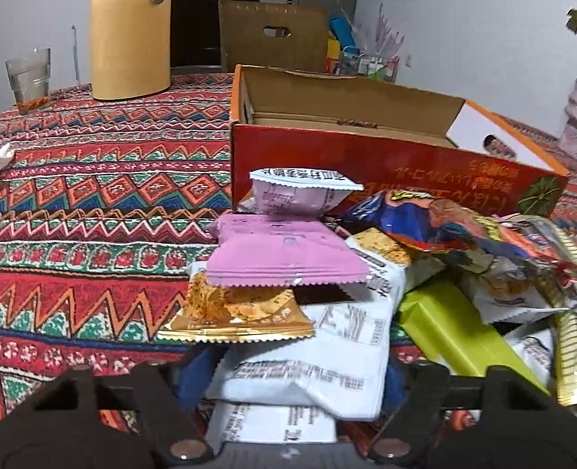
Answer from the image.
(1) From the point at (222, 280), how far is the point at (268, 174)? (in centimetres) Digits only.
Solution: 7.2
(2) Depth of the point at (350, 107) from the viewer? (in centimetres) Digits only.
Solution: 43.1
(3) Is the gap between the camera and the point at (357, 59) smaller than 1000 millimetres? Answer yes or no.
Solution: no
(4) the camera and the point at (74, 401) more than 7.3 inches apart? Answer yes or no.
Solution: no
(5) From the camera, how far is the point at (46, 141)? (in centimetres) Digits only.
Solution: 34.7
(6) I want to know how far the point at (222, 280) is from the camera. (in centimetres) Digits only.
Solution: 14.3
